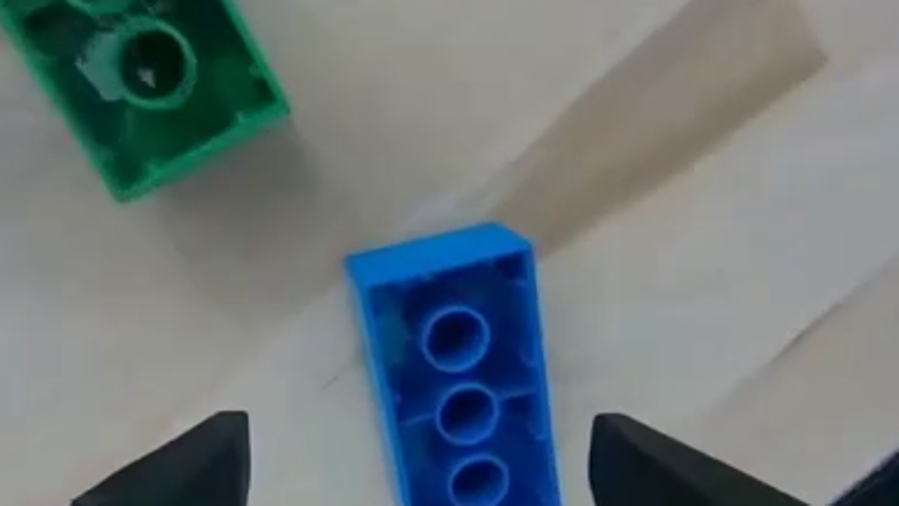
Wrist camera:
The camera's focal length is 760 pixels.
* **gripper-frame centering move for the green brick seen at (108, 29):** left 5 centimetres and up 6 centimetres
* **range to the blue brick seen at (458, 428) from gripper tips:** 4 centimetres
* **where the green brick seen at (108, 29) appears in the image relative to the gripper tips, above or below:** above
